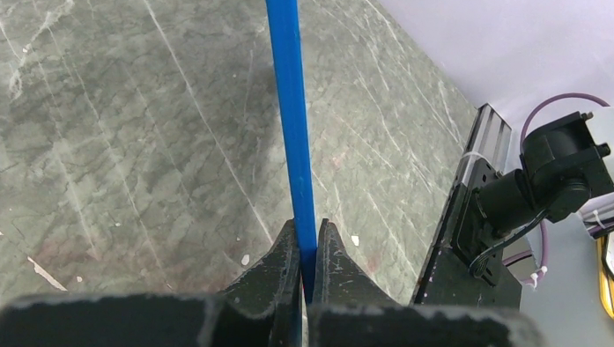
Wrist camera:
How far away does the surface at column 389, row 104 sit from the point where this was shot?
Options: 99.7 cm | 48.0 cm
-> 48.0 cm
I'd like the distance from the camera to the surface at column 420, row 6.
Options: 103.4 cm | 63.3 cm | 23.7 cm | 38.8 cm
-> 63.3 cm
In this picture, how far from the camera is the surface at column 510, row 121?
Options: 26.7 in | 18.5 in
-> 26.7 in
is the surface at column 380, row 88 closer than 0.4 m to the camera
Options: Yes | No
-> No
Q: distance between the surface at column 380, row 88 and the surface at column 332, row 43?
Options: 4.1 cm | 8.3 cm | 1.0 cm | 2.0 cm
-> 8.3 cm
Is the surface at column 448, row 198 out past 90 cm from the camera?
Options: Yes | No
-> No
